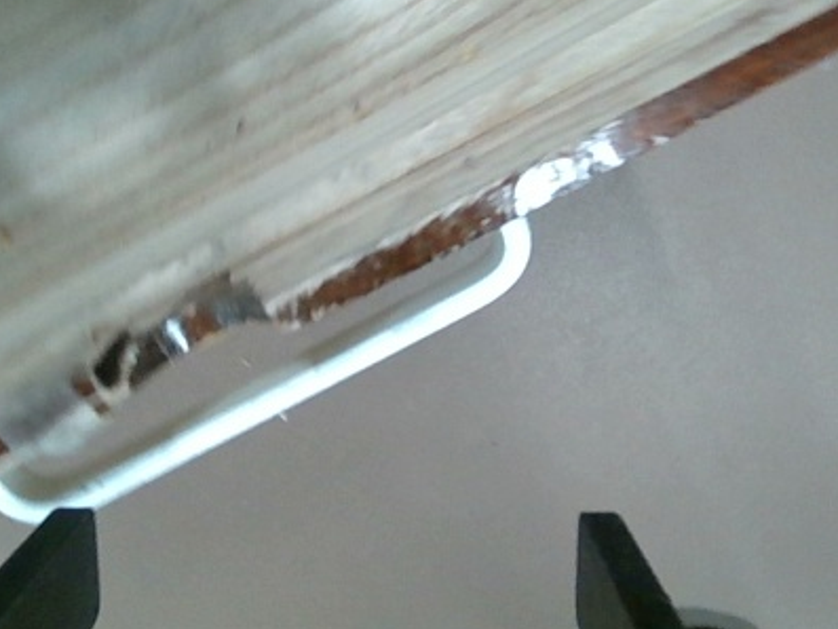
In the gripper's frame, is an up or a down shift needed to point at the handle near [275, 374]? up
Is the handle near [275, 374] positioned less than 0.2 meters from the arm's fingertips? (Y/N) Y
